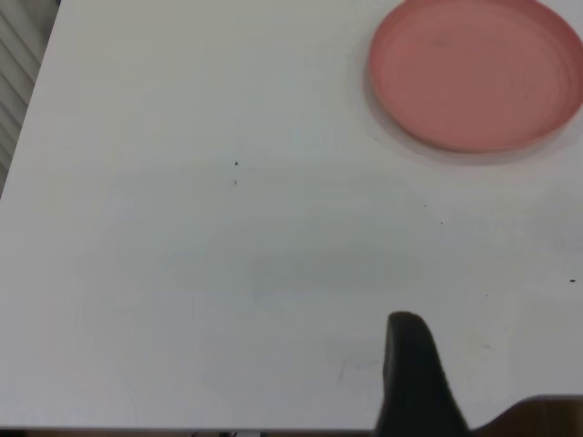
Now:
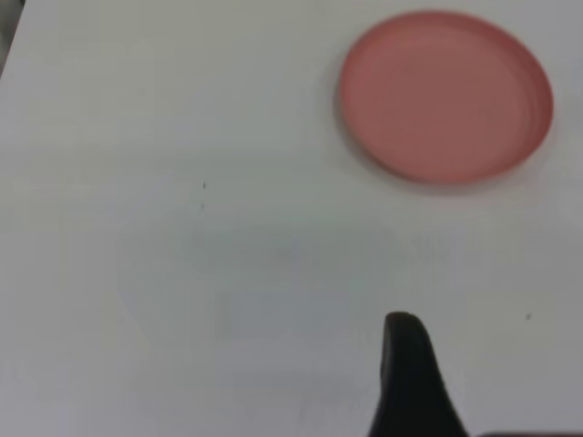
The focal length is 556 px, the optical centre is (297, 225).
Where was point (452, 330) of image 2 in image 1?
[492, 297]
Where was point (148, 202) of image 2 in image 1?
[183, 179]
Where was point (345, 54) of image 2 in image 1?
[375, 29]
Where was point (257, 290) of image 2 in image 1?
[292, 262]
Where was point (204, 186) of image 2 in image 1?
[237, 162]
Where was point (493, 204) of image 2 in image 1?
[532, 170]
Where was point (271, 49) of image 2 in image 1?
[300, 28]
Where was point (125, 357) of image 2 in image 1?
[164, 327]
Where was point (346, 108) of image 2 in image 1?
[377, 82]
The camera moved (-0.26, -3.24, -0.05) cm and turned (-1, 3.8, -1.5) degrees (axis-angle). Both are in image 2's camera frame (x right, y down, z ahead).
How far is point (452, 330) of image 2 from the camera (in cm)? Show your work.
In image 1: (492, 297)
Lens distortion: small
With the camera's turn undone = (492, 297) rotated by (1, -3.8, 1.5) degrees = (449, 290)
Shift in y = 290 - 330 = -40 px
Pixels from centre = 290 - 225 = 65 px
Depth = (focal length · move down - pixels from centre · move ahead) / shift = (556 · (-3.24) - 65 · (-0.05)) / (-40) = (-1801.44 - (-3.25)) / (-40) = -1798.19 / (-40) = 45.0 cm
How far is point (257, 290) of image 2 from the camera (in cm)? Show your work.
In image 1: (292, 262)
Lens distortion: small
With the camera's turn undone = (292, 262) rotated by (1, -3.8, 1.5) degrees = (254, 252)
Shift in y = 252 - 290 = -38 px
Pixels from centre = 252 - 225 = 27 px
Depth = (focal length · move down - pixels from centre · move ahead) / shift = (556 · (-3.24) - 27 · (-0.05)) / (-38) = (-1801.44 - (-1.35)) / (-38) = -1800.09 / (-38) = 47.4 cm
